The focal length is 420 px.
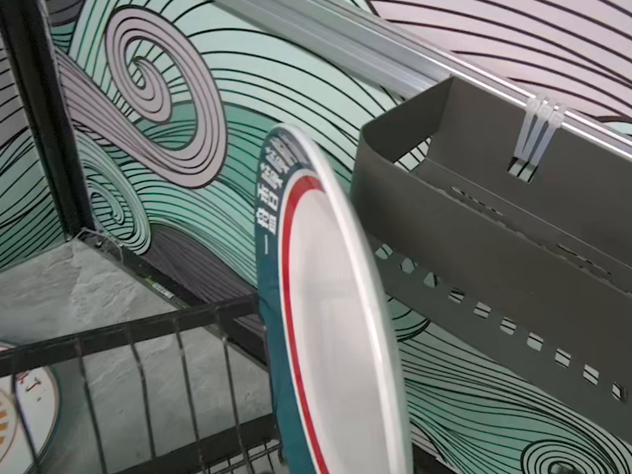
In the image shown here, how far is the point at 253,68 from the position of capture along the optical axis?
0.402 metres

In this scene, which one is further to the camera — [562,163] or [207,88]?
[207,88]

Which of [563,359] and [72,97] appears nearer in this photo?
[563,359]

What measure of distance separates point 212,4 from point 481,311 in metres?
0.352

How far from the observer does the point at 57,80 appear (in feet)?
1.937

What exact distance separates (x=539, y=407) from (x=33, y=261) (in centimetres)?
63.4

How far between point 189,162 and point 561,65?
15.87 inches

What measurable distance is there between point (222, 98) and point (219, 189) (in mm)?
105

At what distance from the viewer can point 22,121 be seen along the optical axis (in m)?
0.613

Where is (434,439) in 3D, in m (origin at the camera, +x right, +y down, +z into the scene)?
(0.144, 0.229, 0.476)

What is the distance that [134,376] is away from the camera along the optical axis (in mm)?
523

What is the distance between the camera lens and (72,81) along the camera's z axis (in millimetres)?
581

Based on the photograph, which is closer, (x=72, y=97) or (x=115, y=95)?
(x=115, y=95)

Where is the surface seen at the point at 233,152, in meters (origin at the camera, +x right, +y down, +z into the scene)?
(-0.078, -0.082, 0.470)

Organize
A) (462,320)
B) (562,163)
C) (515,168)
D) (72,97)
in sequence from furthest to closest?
(72,97)
(515,168)
(562,163)
(462,320)

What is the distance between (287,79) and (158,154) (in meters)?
0.230

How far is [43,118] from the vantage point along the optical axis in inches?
23.87

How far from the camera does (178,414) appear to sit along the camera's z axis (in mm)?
490

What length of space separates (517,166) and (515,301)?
0.125m

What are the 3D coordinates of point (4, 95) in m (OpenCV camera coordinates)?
(-0.342, -0.150, 0.585)

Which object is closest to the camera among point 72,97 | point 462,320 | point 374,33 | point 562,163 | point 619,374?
point 619,374

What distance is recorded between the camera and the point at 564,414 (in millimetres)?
352

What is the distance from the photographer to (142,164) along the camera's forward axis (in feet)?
1.892
